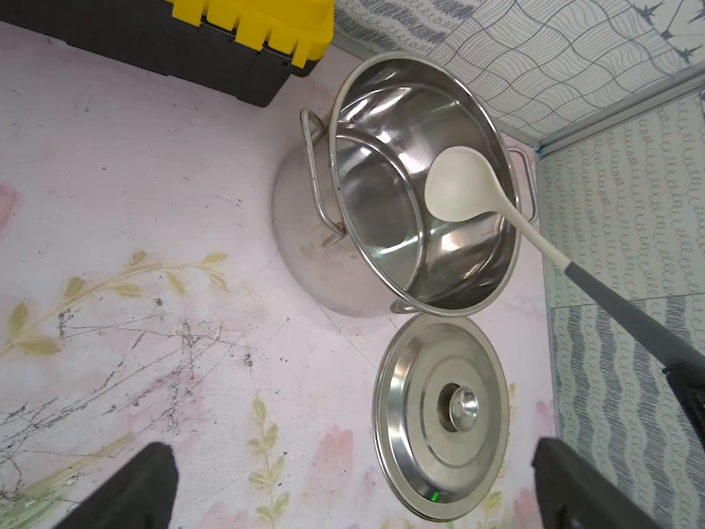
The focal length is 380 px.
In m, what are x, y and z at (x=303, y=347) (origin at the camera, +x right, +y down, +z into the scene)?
(-0.059, 0.092, 0.459)

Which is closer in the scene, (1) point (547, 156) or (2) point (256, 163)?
(2) point (256, 163)

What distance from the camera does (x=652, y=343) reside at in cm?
24.4

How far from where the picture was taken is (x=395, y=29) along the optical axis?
1.889 feet

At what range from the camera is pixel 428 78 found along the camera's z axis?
426mm

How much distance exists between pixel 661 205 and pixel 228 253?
0.732 m

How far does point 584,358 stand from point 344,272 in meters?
0.619

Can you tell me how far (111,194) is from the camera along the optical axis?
0.376m

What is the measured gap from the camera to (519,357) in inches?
26.37

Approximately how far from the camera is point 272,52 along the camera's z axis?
34.5cm

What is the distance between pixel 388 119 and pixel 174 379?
389 millimetres

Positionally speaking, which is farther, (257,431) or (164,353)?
(257,431)

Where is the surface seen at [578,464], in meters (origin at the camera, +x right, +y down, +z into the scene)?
(0.049, 0.041, 0.084)

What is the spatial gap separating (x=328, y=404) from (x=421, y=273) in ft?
0.719

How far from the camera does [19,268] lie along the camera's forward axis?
33.2 centimetres

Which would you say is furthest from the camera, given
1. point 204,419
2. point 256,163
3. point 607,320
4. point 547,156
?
point 547,156

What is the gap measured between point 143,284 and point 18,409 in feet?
0.432

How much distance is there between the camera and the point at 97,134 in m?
0.378

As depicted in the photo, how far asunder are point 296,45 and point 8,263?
1.028ft

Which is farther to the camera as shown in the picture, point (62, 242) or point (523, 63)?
point (523, 63)

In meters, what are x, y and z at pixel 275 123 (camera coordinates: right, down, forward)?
(-0.101, -0.174, 0.487)

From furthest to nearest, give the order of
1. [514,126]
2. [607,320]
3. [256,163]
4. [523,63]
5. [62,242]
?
[514,126] > [607,320] > [523,63] > [256,163] > [62,242]

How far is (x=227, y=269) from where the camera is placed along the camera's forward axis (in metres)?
0.426
